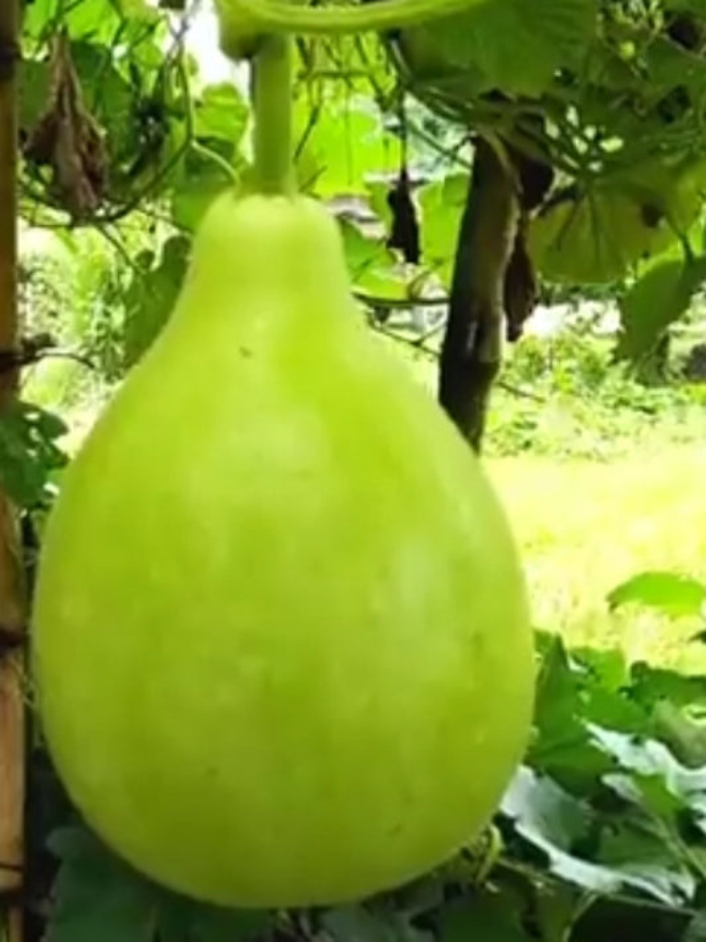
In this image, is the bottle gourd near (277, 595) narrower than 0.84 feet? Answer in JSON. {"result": true}
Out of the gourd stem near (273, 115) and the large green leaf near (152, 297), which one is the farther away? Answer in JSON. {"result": "large green leaf"}
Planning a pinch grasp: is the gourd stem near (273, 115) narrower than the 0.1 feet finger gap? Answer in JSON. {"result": true}
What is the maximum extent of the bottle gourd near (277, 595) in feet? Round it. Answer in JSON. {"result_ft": 1}
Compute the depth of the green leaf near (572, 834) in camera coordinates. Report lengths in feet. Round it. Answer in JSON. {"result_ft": 6}
